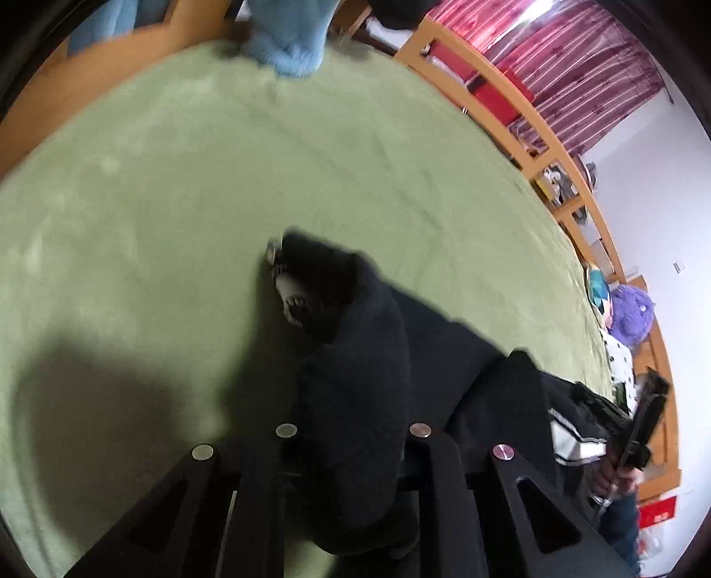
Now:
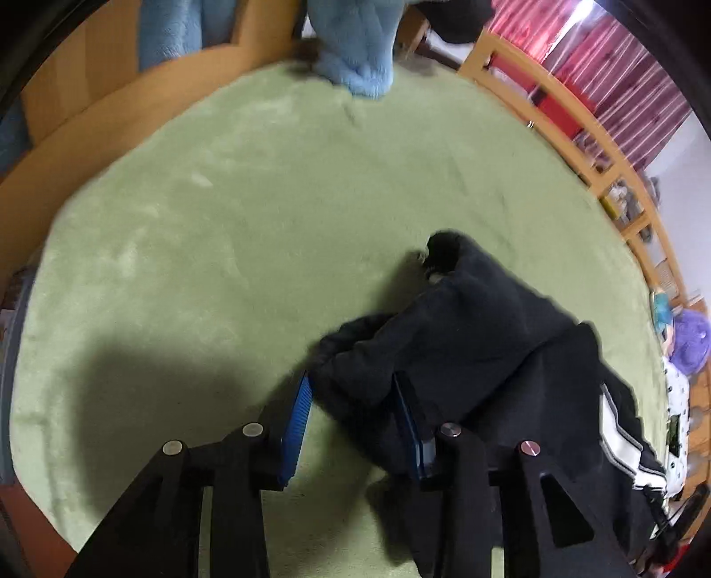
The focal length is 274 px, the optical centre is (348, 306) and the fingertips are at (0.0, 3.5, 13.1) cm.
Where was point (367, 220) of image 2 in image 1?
[282, 199]
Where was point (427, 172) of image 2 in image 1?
[350, 151]
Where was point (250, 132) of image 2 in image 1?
[168, 113]
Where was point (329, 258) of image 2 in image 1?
[236, 241]
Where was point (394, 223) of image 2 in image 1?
[311, 202]
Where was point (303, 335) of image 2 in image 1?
[206, 326]
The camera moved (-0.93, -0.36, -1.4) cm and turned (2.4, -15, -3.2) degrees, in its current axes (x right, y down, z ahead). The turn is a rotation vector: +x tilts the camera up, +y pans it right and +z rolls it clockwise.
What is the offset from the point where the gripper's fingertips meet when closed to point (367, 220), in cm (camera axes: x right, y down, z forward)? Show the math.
Match in image 1: (282, 199)
Lens distortion: small
Corrected for the turn = (282, 199) rotated by (-2.4, 15, 3.2) degrees = (361, 213)
Disparity in y = 213 − 220 = -7 px, too small to triangulate
Depth ≈ 19.1 cm
Right of the camera ≈ 1.4 cm
Down from the camera ≈ -6.2 cm
Offset = (right, down, depth) − fingertips = (1.4, -6.2, 19.1) − (0.0, 3.5, 13.1) = (1.4, -9.7, 6.0) cm
Between the fingers? no
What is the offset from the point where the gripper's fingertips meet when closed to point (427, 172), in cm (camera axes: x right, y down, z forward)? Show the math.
Match in image 1: (350, 151)
Lens distortion: too large to triangulate
Depth ≈ 25.3 cm
Right of the camera ≈ 8.3 cm
Down from the camera ≈ -14.1 cm
Offset = (right, down, depth) − fingertips = (8.3, -14.1, 25.3) − (0.0, 3.5, 13.1) = (8.3, -17.6, 12.2) cm
Between the fingers? no
